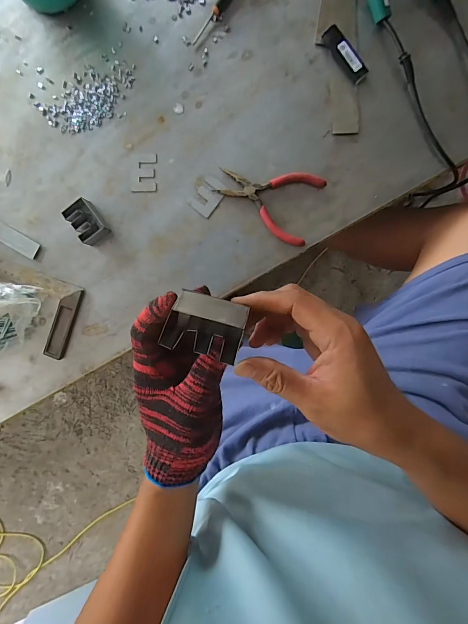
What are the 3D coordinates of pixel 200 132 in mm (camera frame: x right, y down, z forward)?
(-48, -258, 491)

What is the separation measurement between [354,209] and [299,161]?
10.4cm

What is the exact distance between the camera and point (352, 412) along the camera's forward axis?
0.759ft

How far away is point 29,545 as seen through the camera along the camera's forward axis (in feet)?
4.498

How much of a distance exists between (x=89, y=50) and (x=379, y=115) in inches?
16.60

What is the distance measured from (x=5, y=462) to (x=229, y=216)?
1.415 m

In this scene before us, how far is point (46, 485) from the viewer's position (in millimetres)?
1328

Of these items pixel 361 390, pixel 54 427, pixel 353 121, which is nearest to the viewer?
pixel 361 390

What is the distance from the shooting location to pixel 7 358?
527 mm

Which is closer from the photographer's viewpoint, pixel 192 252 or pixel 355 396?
pixel 355 396

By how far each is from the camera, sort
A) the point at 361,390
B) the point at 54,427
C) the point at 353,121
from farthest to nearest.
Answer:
the point at 54,427 → the point at 353,121 → the point at 361,390

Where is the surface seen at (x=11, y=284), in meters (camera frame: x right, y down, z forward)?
(-0.324, -0.040, 0.498)

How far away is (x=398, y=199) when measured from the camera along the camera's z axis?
484mm

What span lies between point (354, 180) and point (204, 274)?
0.252 meters

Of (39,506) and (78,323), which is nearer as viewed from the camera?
(78,323)

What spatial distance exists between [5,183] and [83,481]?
1197mm

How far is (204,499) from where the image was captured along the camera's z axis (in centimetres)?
37.9

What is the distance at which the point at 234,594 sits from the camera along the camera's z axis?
0.875 ft

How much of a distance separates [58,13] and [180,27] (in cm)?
17.5

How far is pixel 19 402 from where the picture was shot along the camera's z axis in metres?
0.530

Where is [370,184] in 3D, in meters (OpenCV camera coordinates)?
(0.193, -0.180, 0.484)

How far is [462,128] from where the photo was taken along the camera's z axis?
480 mm
